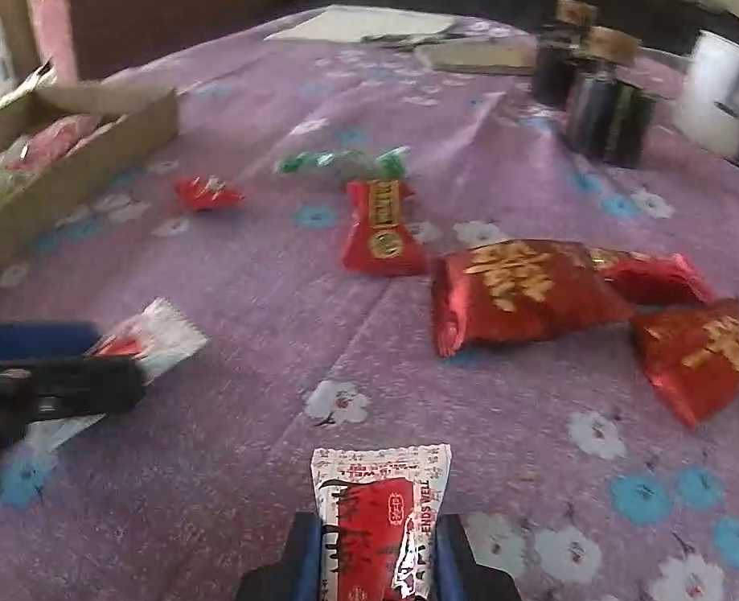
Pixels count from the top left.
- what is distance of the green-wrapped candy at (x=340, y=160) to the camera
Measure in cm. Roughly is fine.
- 26 centimeters
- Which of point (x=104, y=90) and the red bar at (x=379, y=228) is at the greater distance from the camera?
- point (x=104, y=90)
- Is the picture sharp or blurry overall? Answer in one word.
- Blurry
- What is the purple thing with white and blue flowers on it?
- It is a floral tablecloth covering the table.
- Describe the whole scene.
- A gripper is holding a small red and white packet over a table with a flowery cloth, and several shiny wrapped items that look like sweets are scattered around. An open cardboard box sits on the left, and dark jars with cork-like tops stand near a white container on the right. Some flat, pale items lie at the far end of the table.
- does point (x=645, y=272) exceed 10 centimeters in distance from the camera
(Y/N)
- Y
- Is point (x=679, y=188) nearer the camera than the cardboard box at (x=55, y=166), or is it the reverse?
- the cardboard box at (x=55, y=166)
